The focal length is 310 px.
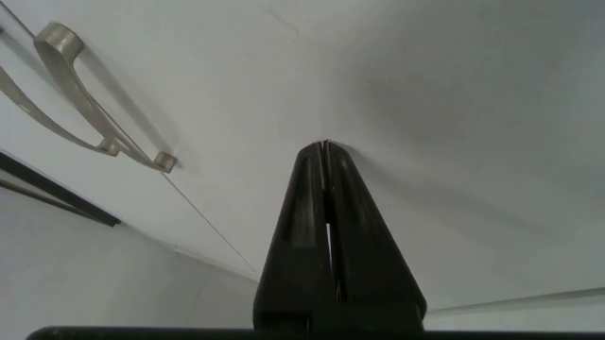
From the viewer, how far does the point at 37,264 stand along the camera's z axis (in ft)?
3.265

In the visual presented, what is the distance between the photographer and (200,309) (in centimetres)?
89.2

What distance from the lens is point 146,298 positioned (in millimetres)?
917

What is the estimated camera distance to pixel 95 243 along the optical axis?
3.315ft

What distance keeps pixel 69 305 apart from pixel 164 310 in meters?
0.301

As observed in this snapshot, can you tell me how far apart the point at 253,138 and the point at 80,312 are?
103.5 cm

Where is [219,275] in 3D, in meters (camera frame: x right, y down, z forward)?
(-0.236, 0.323, 0.923)

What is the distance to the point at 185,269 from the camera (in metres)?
0.946

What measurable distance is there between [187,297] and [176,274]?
0.275 feet

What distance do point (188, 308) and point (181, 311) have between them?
0.020 meters

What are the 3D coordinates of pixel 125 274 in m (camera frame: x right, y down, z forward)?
(-0.541, 0.334, 0.959)

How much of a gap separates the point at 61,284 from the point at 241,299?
578 mm

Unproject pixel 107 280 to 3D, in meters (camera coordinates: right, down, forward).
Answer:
(-0.594, 0.353, 0.953)

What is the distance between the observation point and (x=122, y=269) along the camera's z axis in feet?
3.172

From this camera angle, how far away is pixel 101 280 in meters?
0.955

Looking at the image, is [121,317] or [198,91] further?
[121,317]

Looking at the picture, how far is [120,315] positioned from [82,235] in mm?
315

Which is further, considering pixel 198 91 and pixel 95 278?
pixel 95 278

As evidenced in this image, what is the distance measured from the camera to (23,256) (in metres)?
1.014

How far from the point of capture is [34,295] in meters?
0.946
